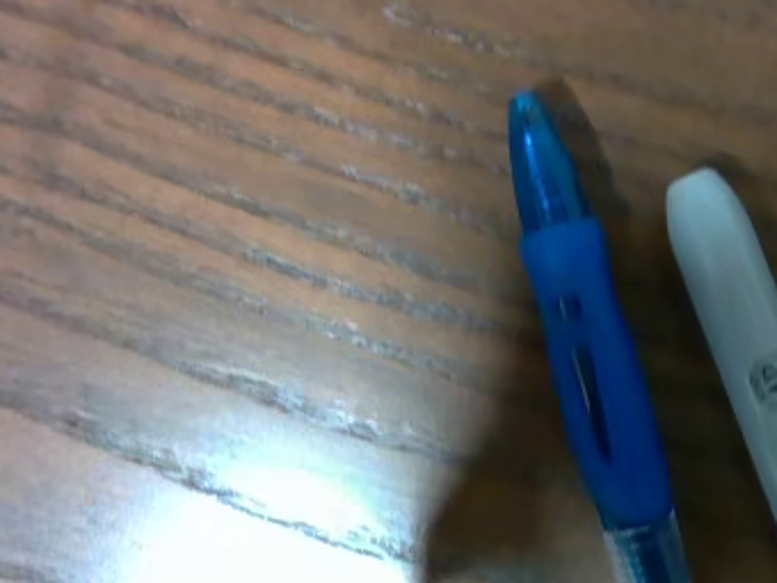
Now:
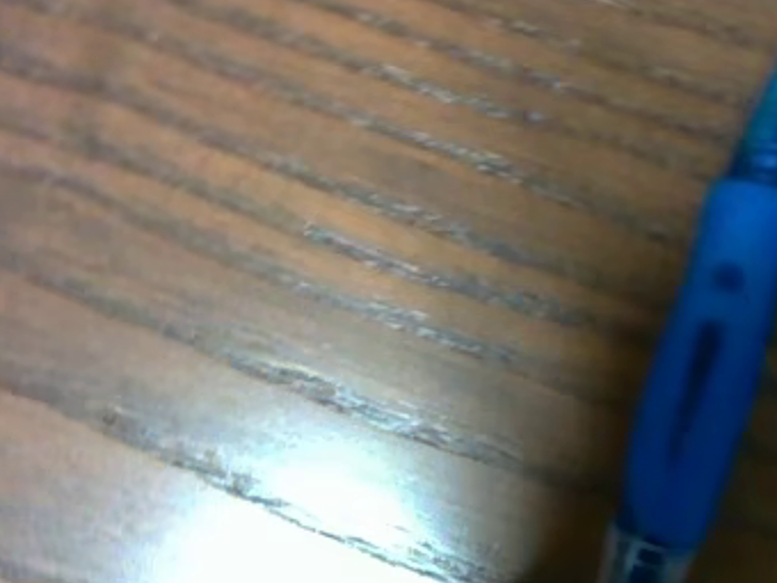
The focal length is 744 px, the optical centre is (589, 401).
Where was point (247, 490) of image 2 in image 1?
[202, 483]
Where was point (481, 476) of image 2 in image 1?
[409, 465]
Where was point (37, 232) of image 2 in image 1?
[2, 255]
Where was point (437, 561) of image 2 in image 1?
[374, 541]
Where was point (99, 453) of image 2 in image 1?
[64, 453]
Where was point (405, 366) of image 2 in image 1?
[340, 370]
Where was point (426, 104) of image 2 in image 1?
[353, 141]
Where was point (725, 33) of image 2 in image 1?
[611, 80]
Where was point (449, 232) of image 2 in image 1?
[376, 253]
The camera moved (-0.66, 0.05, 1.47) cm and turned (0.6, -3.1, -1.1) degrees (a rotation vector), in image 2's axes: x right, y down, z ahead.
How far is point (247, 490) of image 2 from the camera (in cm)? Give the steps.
Match in image 1: (202, 483)
Lens distortion: small
Corrected for the turn = (202, 483) rotated by (-0.6, 3.1, 1.1) degrees = (250, 482)
Parallax in y = 482 - 490 = -8 px, too small to triangulate
Depth: about 9.6 cm
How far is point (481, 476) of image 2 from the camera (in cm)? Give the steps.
Match in image 1: (409, 465)
Lens distortion: small
Corrected for the turn = (409, 465) rotated by (-0.6, 3.1, 1.1) degrees = (450, 469)
Parallax in x = 450 - 481 = -31 px
Pixels from centre = 450 - 589 = -139 px
Depth = (focal length * move right - pixels from centre * move ahead) / parallax = (744 * (-0.66) - (-139) * 1.47) / (-31) = (-491.04 - (-204.33)) / (-31) = -286.71 / (-31) = 9.2 cm
